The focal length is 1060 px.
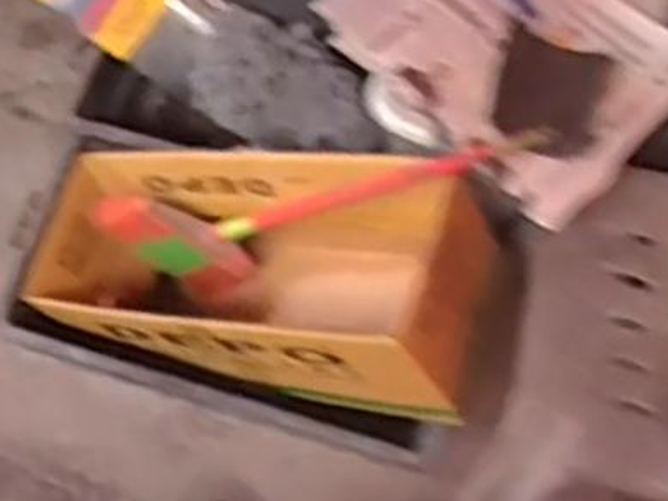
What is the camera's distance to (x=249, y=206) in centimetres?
132.7

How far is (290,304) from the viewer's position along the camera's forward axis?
1413 mm

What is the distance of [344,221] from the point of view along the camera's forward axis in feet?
4.327

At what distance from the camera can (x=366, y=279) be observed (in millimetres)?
1369

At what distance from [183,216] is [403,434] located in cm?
38.5

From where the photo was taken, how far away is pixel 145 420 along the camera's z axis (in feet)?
4.716

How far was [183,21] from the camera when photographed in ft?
4.665

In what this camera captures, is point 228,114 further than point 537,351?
Yes

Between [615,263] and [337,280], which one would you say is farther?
[337,280]

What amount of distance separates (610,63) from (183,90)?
1.909 feet

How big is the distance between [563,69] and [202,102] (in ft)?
1.608

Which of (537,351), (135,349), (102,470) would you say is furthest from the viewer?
(102,470)

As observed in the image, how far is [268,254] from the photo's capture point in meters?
1.383

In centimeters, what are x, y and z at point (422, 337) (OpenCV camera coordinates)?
(9.3, 9.3, 114.1)

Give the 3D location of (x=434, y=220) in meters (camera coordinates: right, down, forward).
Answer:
(0.111, -0.034, 1.207)

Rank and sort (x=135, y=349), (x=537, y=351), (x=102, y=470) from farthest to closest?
(x=102, y=470)
(x=135, y=349)
(x=537, y=351)

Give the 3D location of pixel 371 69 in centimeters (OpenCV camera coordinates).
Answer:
(4.1, -20.0, 118.7)

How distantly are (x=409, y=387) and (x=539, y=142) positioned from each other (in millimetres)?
294

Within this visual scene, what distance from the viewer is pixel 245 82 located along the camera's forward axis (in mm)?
1376

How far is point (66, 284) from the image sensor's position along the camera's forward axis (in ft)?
4.646

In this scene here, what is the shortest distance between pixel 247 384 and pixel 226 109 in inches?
15.18

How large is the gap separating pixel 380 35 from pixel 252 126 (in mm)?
282

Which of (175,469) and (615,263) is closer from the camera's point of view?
(615,263)
